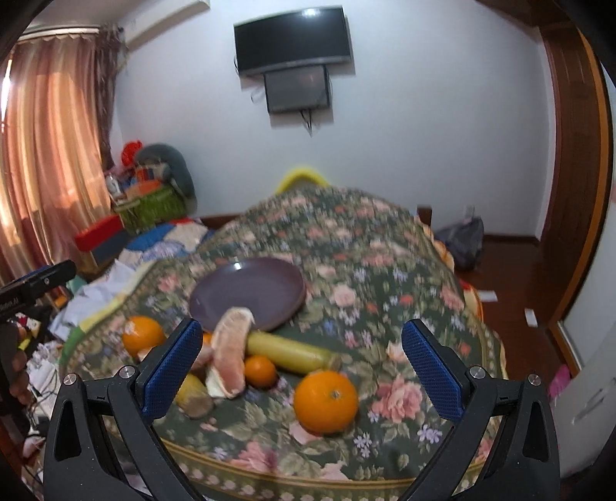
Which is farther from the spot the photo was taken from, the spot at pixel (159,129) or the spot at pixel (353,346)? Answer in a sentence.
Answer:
Comparing how far the spot at pixel (159,129) and the spot at pixel (353,346) are from the camera, the farther is the spot at pixel (159,129).
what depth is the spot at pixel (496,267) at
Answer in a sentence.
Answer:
The distance from the camera to the spot at pixel (496,267) is 1.276 m.
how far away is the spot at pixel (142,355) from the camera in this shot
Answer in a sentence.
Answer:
The depth at the spot at pixel (142,355) is 0.230 m.
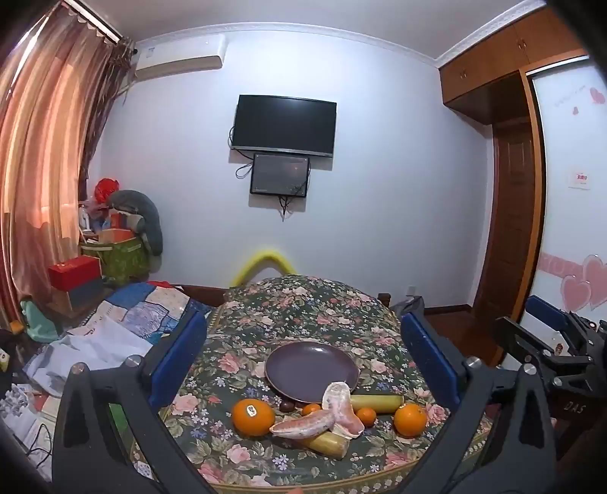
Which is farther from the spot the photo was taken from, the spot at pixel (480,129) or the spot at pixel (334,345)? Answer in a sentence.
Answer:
Comparing how far the spot at pixel (480,129) and the spot at pixel (334,345) are from the camera, the farther is the spot at pixel (480,129).
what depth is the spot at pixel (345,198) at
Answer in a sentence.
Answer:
The distance from the camera to the spot at pixel (345,198) is 1.717 m.
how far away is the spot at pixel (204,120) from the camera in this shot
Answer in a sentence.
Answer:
The depth at the spot at pixel (204,120) is 1.492 m.
